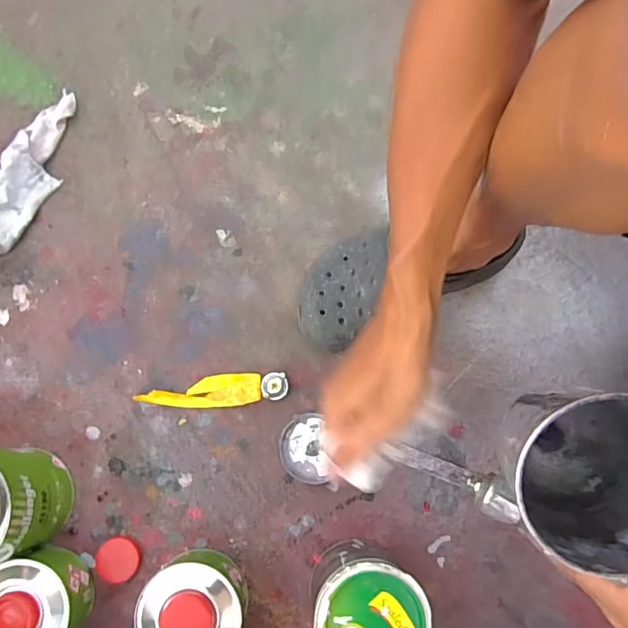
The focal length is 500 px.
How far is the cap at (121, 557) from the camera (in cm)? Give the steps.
Edge pixels: (118, 535), (118, 584)
Actual span ≈ 5.2 cm
Apparent span = 584 - 535 = 49 px
Distance = focal length × actual span / apparent span = 500 × 5.2 / 49 = 53.1 cm
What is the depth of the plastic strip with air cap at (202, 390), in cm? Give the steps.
Edge pixels: (134, 397), (289, 387)
Actual span ≈ 17.5 cm
Apparent span = √((289 - 134)² + (397 - 387)²) = 155 px
Distance = focal length × actual span / apparent span = 500 × 17.5 / 155 = 56.5 cm
